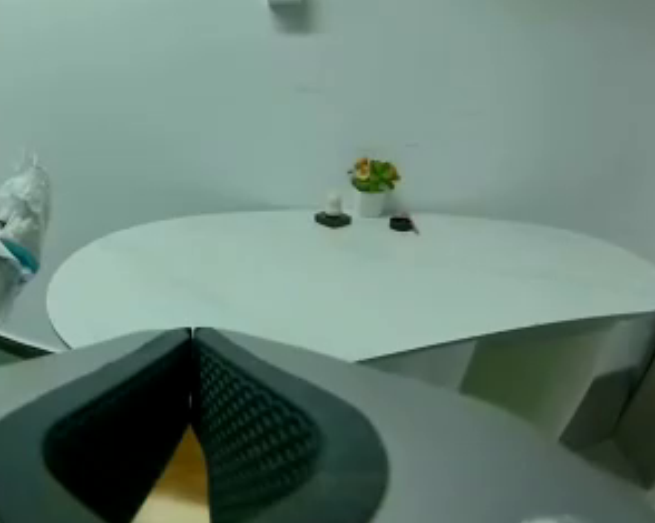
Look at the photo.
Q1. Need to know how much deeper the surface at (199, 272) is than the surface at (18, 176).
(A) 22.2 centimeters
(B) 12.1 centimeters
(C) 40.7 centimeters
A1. C

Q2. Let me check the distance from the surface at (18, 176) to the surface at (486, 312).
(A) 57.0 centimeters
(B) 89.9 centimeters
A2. A

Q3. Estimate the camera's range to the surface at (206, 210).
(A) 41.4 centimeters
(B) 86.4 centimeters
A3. B

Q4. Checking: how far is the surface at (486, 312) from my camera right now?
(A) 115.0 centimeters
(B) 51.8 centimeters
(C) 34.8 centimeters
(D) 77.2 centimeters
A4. B

